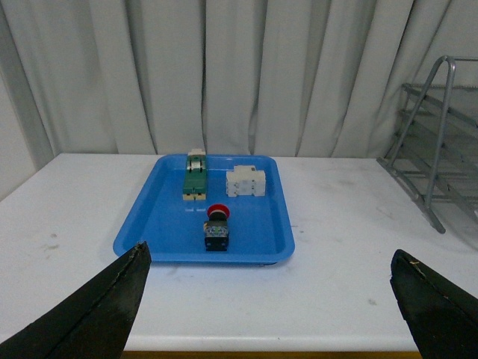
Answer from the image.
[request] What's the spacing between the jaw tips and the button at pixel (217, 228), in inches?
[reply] around 14.0in
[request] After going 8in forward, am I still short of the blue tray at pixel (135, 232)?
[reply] yes
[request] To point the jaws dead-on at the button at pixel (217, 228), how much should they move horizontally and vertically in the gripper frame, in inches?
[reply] 1.6in to the left; 8.5in down
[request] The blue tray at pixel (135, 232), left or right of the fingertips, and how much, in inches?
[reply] 6.8in to the left
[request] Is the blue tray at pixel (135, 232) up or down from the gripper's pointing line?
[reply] down
